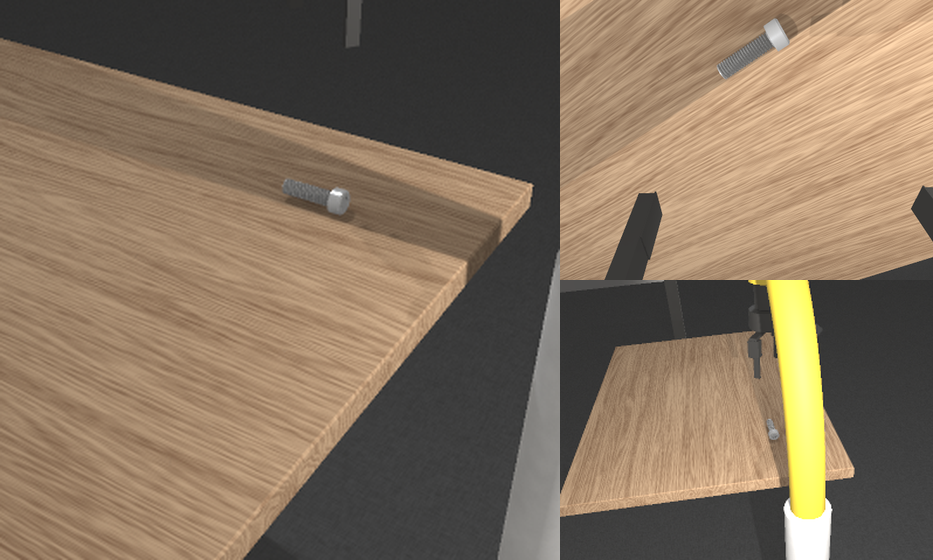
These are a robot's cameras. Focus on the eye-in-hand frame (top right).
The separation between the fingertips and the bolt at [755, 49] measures 6.6 inches.
